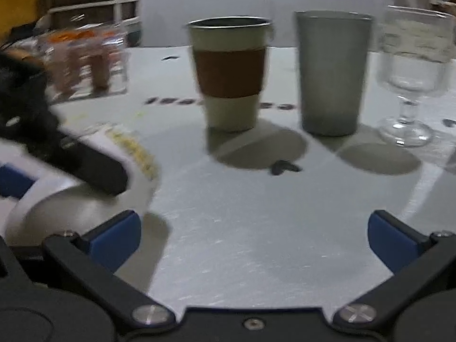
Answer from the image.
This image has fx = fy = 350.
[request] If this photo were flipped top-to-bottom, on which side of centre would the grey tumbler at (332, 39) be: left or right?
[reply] Right
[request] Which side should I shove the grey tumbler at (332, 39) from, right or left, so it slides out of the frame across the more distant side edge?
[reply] Right
